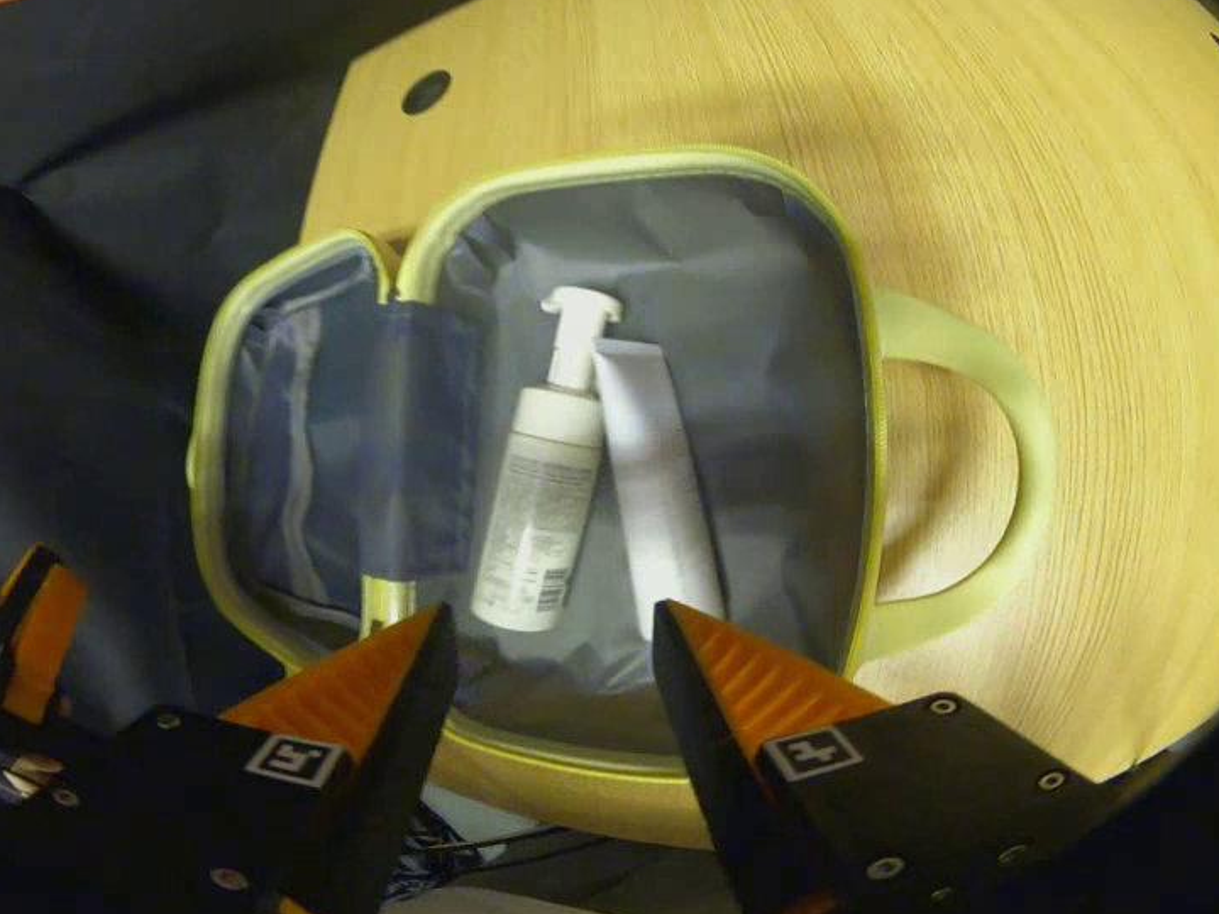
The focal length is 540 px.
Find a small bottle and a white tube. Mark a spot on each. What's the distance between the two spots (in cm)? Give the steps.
Small bottle: pixel (556, 435), depth ≈ 23.6 cm
White tube: pixel (645, 430), depth ≈ 22.7 cm
Offset across the image ≈ 3.8 cm
Depth offset = 23.6 - 22.7 = 0.9 cm
Total distance = √(offset across the image² + depth offset²) = √(3.8² + 0.9²) = 3.9 cm
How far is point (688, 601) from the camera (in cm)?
20.5
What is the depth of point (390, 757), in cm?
7.5
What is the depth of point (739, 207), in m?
0.210
